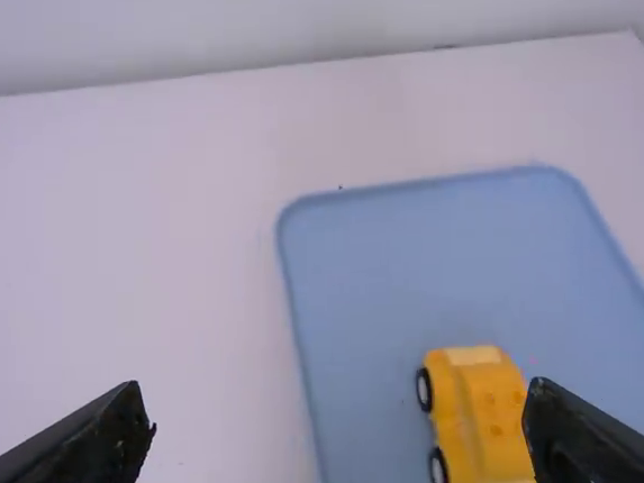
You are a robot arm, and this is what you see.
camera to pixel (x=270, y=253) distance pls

34.3 cm or so.

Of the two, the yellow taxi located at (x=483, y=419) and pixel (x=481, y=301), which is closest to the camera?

The yellow taxi located at (x=483, y=419) is closer to the camera.

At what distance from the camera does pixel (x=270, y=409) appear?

Pixel (x=270, y=409) sits about 28.7 cm away.

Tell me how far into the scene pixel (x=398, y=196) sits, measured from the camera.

37.2 cm from the camera.

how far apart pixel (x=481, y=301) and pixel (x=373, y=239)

Roughly 9.4 cm.

